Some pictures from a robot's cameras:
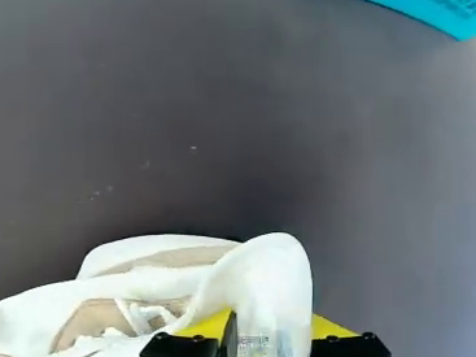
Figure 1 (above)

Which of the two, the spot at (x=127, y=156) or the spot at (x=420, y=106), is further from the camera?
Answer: The spot at (x=420, y=106) is further away.
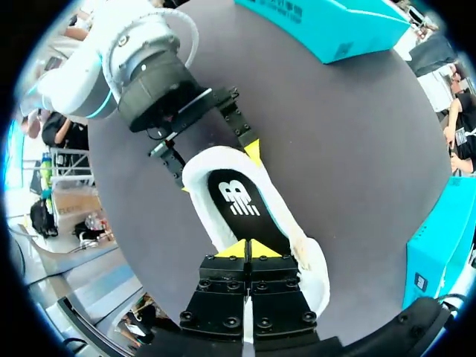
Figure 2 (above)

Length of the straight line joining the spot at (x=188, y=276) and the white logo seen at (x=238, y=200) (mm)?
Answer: They're about 212 mm apart.
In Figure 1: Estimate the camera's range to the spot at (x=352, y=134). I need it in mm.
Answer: It's about 201 mm away.
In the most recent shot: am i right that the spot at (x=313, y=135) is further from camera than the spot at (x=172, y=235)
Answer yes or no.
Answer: no
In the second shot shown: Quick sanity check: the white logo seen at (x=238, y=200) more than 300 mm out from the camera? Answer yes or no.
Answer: no
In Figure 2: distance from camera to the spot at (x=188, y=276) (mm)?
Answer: Its depth is about 262 mm.
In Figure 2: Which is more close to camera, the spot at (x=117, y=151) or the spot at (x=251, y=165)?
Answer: The spot at (x=251, y=165).
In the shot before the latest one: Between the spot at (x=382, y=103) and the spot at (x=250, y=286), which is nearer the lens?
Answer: The spot at (x=250, y=286) is the nearer one.
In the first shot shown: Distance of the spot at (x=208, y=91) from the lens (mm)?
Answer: It's 170 mm away.
